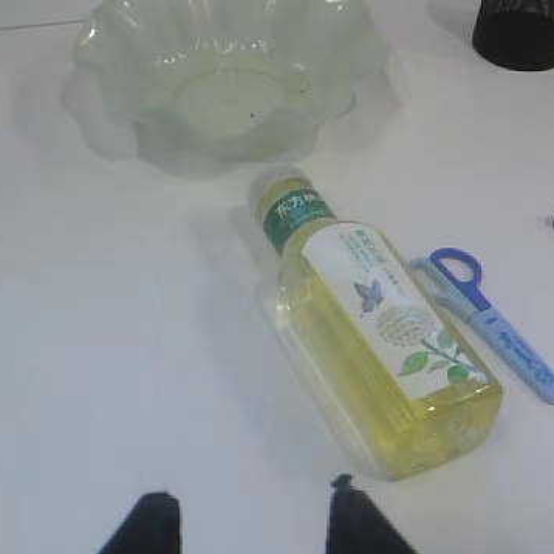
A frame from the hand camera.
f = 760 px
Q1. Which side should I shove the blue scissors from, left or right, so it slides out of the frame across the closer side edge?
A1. Left

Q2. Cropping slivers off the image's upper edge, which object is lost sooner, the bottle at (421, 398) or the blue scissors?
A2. The blue scissors

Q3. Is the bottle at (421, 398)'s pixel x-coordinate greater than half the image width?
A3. Yes

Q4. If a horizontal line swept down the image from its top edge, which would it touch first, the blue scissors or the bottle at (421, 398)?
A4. The blue scissors

